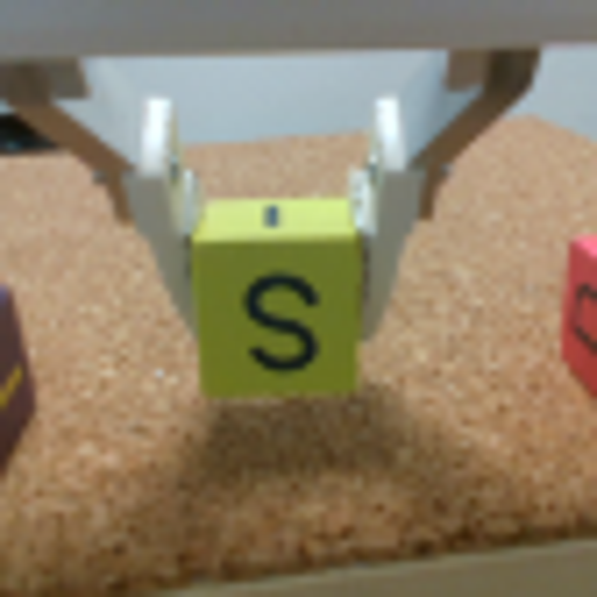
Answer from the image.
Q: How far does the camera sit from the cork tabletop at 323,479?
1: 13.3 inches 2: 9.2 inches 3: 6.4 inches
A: 3: 6.4 inches
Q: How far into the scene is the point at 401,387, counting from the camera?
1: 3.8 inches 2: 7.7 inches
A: 2: 7.7 inches
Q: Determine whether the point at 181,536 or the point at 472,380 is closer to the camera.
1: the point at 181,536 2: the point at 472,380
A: 1: the point at 181,536
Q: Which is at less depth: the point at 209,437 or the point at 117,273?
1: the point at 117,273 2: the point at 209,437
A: 2: the point at 209,437
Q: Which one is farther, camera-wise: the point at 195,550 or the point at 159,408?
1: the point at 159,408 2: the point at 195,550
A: 1: the point at 159,408
